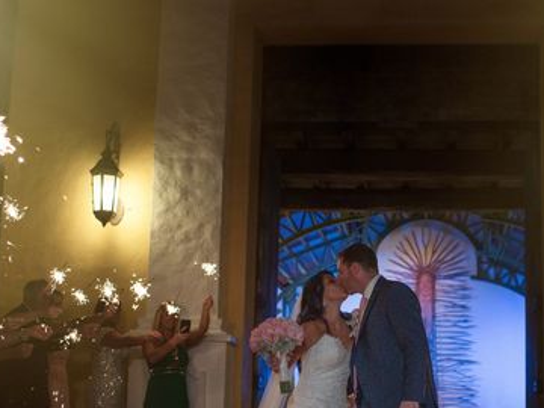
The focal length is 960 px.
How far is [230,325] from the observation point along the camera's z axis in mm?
8692

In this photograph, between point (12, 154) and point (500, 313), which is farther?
point (500, 313)

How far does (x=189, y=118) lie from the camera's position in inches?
331

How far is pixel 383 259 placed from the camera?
20.9m

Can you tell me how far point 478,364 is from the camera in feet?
66.3

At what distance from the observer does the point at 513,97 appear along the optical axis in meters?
11.1

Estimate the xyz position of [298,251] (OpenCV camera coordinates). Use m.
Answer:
(0.58, 1.04, 21.03)

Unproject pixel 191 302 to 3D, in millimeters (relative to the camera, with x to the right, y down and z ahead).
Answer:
(-670, 824, 8034)

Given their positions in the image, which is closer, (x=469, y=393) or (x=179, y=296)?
(x=179, y=296)

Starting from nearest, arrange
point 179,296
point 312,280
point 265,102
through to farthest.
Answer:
point 312,280, point 179,296, point 265,102

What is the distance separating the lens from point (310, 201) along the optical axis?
14757 mm

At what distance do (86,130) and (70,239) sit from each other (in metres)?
1.00

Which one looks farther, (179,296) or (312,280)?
(179,296)

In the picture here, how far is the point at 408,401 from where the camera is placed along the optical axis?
4.56 metres

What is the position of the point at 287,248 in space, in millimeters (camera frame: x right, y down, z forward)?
(348, 974, 21018)

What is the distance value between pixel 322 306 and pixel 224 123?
3.37 metres

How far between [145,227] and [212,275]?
2.92ft

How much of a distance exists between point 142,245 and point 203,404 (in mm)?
1540

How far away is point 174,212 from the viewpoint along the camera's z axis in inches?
324

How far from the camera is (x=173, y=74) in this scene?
8555mm

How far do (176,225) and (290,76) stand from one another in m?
3.74

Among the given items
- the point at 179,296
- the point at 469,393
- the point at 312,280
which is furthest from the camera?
the point at 469,393

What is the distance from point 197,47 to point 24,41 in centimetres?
166
